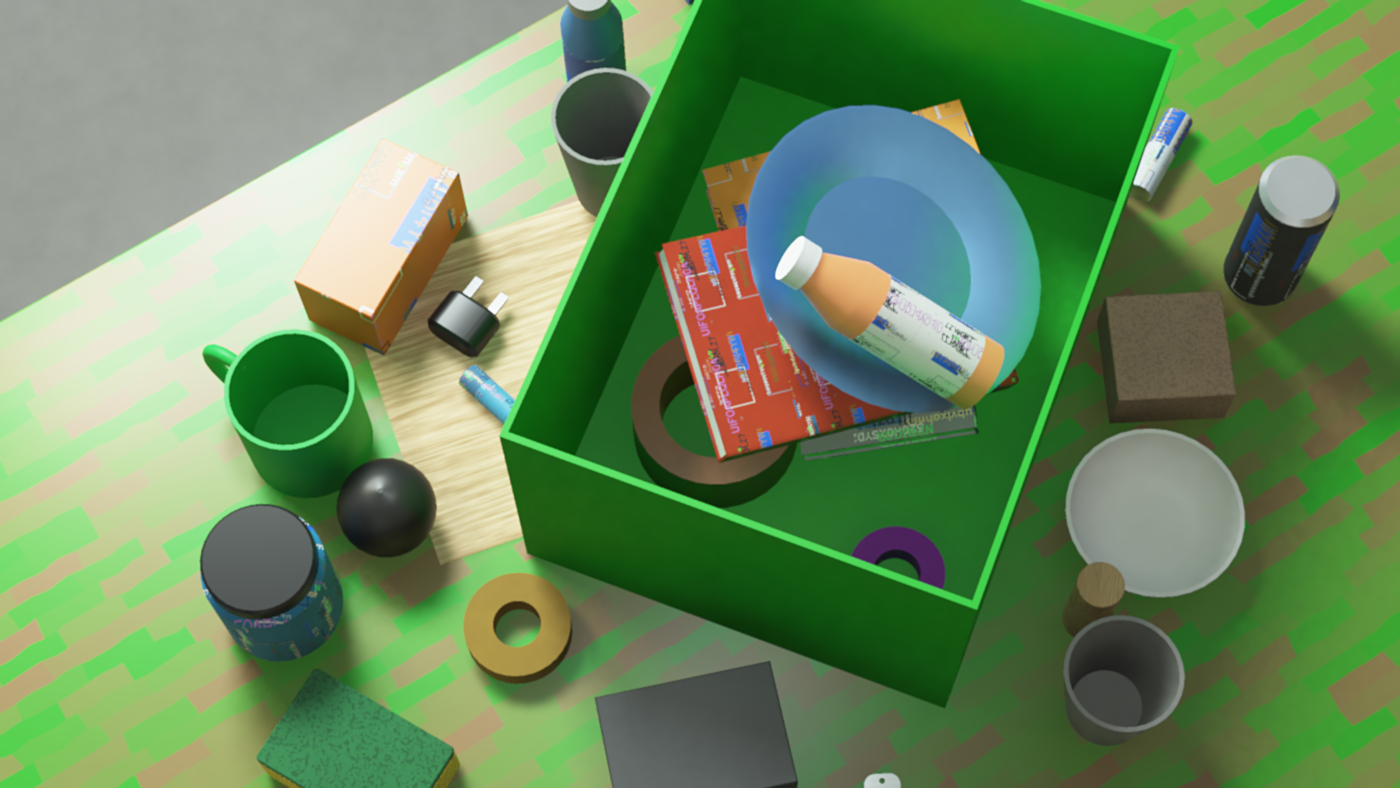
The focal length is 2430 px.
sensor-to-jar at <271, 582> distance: 1.53m
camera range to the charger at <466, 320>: 1.69m
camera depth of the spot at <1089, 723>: 1.53m
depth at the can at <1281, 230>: 1.60m
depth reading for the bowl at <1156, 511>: 1.65m
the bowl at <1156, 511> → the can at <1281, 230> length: 0.21m
